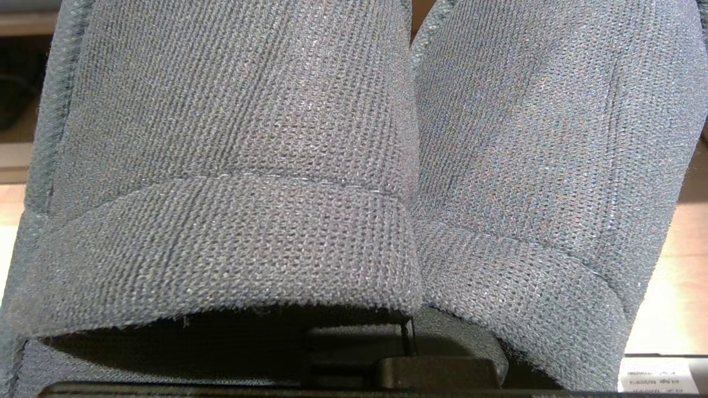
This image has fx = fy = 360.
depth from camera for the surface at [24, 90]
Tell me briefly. The camera is 94.9cm from the surface at [24, 90].
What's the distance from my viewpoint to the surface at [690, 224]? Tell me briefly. That's 78.7cm.
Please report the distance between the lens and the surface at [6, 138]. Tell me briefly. Depth: 92.0cm.
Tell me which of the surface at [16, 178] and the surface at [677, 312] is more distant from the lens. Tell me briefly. the surface at [16, 178]
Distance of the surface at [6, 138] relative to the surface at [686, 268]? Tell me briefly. Approximately 163.0cm.
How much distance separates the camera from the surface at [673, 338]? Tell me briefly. Close to 68.0cm.
